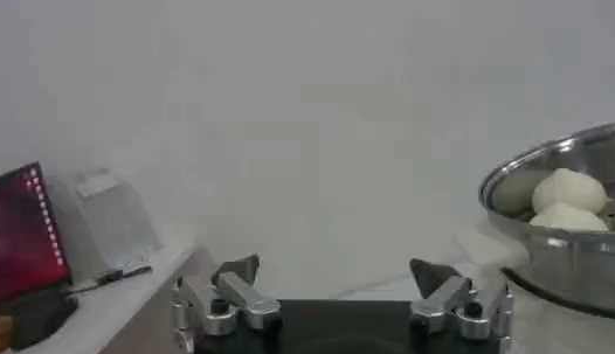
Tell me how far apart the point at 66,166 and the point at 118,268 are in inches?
9.45

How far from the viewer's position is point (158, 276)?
67.7 centimetres

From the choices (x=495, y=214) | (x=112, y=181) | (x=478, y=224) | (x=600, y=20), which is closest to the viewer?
(x=495, y=214)

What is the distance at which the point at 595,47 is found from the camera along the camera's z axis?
612 millimetres

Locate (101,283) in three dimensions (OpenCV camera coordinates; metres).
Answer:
(-0.382, 0.197, 0.725)

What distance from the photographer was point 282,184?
2.483 feet

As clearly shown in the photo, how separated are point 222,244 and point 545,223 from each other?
0.606 metres

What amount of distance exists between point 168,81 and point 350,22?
0.354m

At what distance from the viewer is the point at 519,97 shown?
652 millimetres

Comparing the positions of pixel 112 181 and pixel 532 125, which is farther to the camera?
pixel 112 181

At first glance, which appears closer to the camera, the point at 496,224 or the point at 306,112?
the point at 496,224

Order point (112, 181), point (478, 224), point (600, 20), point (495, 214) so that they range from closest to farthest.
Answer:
point (495, 214)
point (478, 224)
point (600, 20)
point (112, 181)

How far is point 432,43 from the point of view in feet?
2.130

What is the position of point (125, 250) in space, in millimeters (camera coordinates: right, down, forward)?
(-378, 153, 812)

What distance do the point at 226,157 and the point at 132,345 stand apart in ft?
1.460

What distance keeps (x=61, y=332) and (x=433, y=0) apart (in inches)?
30.55

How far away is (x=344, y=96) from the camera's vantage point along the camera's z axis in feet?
2.280

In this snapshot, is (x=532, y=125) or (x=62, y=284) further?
(x=62, y=284)

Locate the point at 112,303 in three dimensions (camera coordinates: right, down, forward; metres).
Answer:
(-0.310, 0.201, 0.623)

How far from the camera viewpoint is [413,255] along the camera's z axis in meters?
0.760

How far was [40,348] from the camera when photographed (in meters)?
0.541

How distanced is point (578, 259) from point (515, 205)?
191 millimetres

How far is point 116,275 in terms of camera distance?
2.380ft
